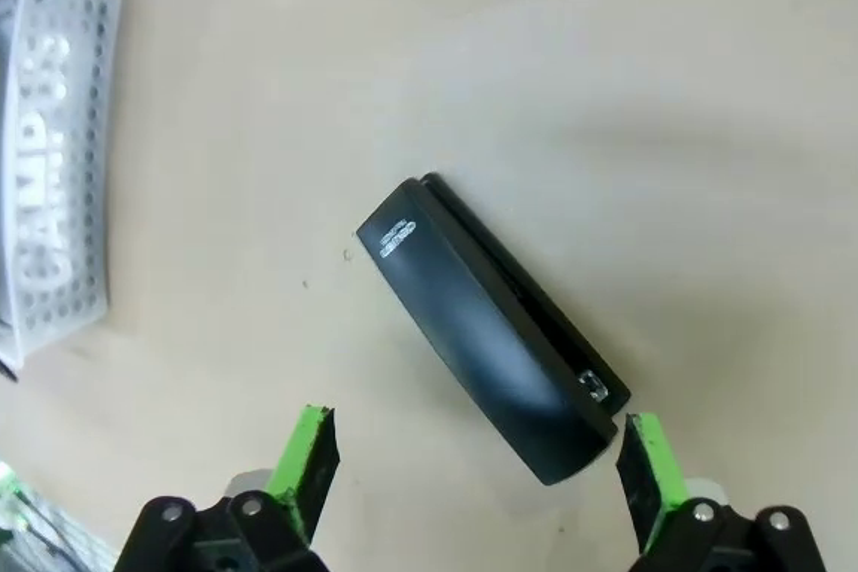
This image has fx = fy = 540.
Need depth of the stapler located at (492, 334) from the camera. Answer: 0.164 meters
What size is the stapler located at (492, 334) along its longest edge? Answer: 0.109 meters
